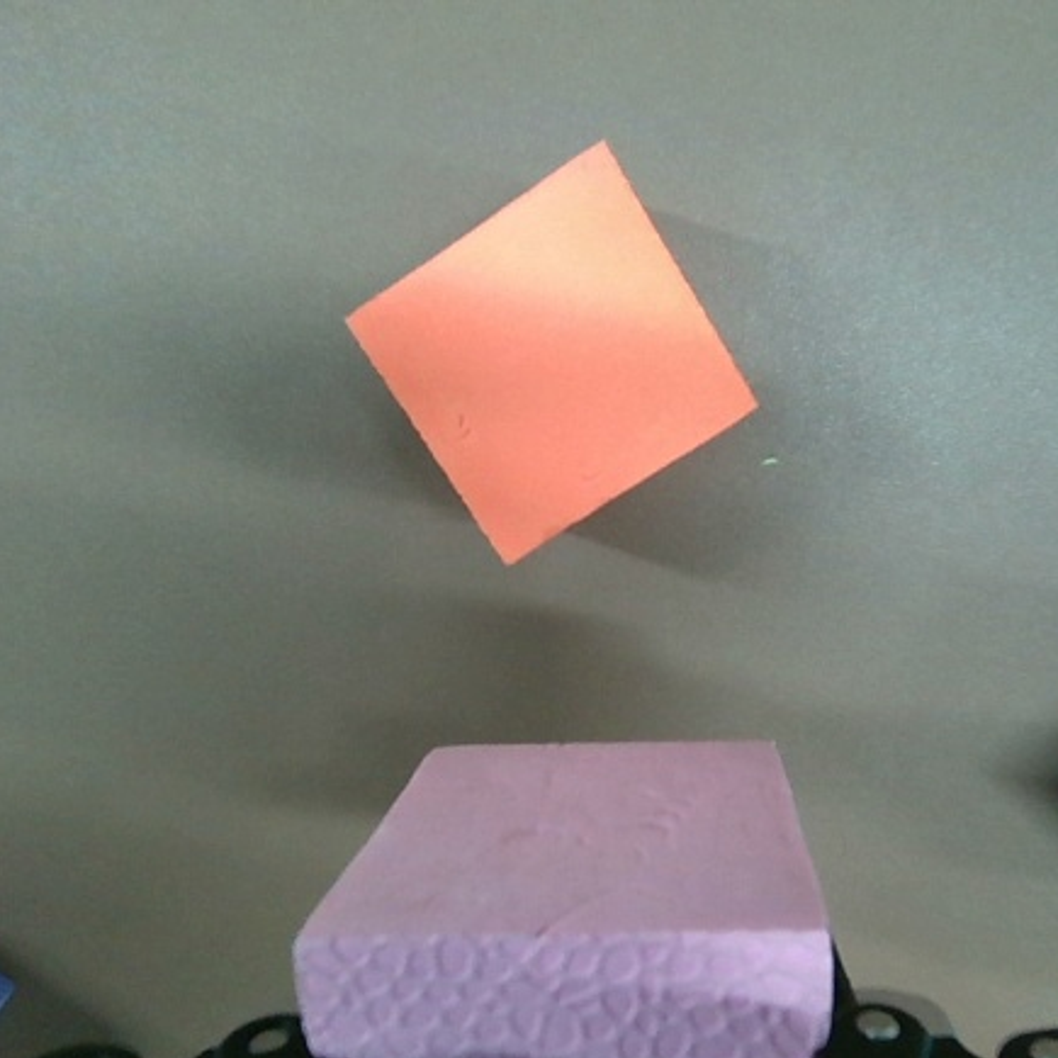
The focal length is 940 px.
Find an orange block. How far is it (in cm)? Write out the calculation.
Position in the image: (550, 353)
Edge pixels: (425, 436), (679, 274)
Span in pixels = √((679 − 425)² + (436 − 274)²) = 301 px
Actual span ≈ 6.0 cm
Depth = focal length × actual span ÷ span in pixels = 940 × 6.0 ÷ 301 = 18.7 cm
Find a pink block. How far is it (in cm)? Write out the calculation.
Position in the image: (567, 905)
Edge pixels: (310, 919), (825, 919)
Span in pixels = 825 − 310 = 515 px
Actual span ≈ 6.1 cm
Depth = focal length × actual span ÷ span in pixels = 940 × 6.1 ÷ 515 = 11.1 cm
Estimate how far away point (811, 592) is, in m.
0.251
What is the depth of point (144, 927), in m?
0.282
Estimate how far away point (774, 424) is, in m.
0.242
